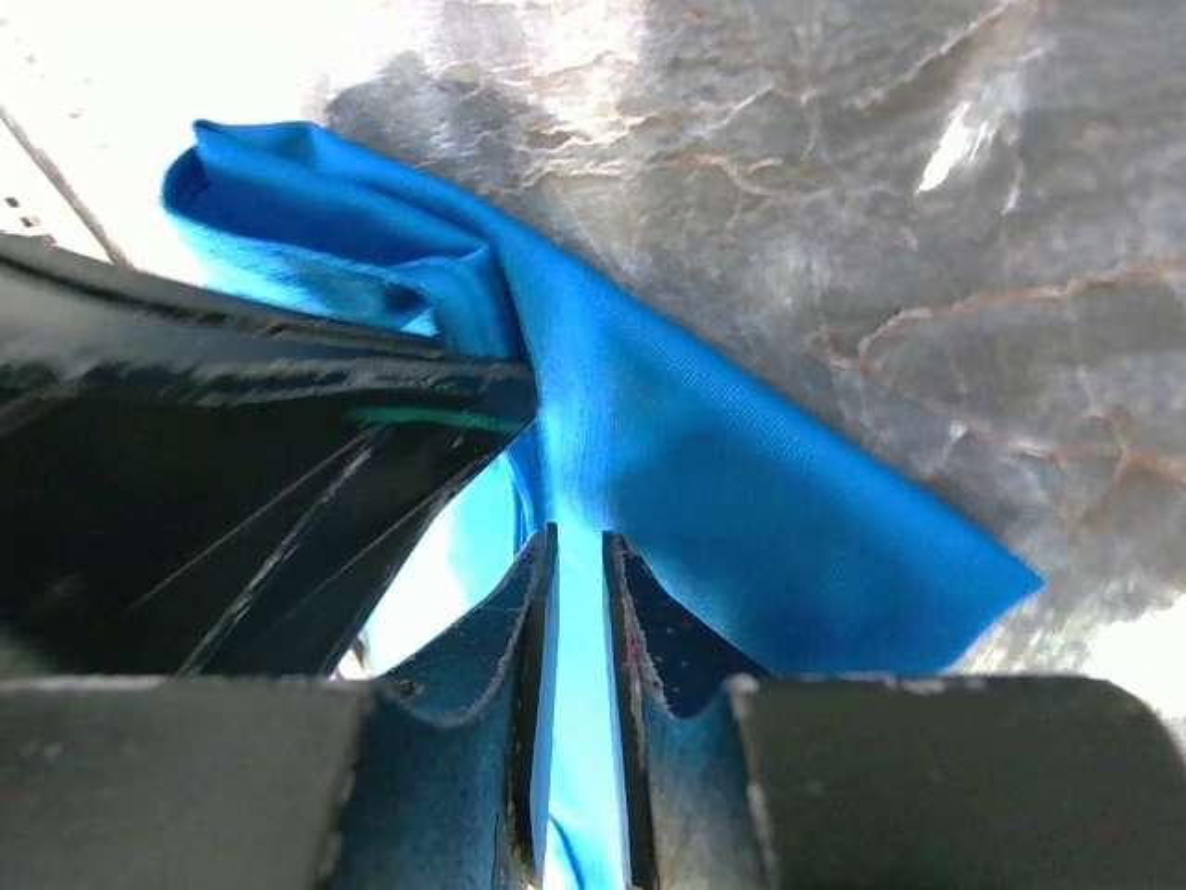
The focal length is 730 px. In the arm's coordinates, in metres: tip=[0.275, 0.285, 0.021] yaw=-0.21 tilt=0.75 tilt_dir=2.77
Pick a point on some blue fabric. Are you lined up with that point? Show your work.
Blue fabric: at (825, 564)
Spot straight below the gripper: (589, 540)
Error right in the image ≈ 0.047 m
Error up in the image ≈ 0.030 m (as if seen from straight overhead; perspective puts the point's pixel below the landing spot)
Image right, in the arm's axes = (cos(yaw), sin(yaw)) = (cos(-0.21), sin(-0.21)) = (0.978, -0.208)
Image up, in the arm's axes = (-sin(yaw), cos(yaw)) = (0.208, 0.978)
Move = error right * image right + error up * image up = 0.047 * (0.978, -0.208) + 0.030 * (0.208, 0.978) = (0.052, 0.020) m
Target = tip + move = (0.275, 0.285) + (0.052, 0.020) = (0.327, 0.305) m
Distance to move = sqrt(0.052^2 + 0.020^2) = 0.056 m
Lined up (within 0.02 m)? 0.056 >= 0.02, so no
